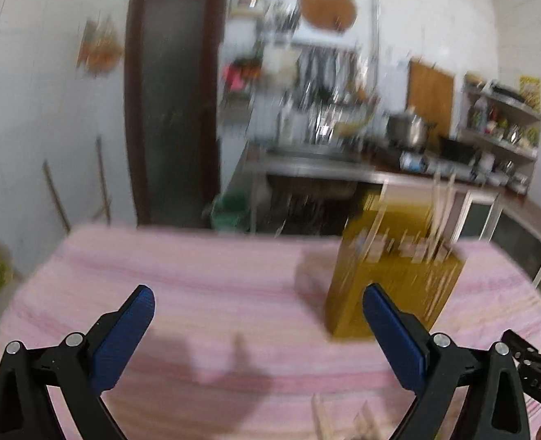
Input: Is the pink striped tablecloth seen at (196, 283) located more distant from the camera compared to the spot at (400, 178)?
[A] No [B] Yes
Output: A
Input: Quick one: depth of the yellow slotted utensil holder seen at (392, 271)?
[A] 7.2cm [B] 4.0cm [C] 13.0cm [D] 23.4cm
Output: D
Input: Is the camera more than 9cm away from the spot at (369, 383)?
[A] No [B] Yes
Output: B
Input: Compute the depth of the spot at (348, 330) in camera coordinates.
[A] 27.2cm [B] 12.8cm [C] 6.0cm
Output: A
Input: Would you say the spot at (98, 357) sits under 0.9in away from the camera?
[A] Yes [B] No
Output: B
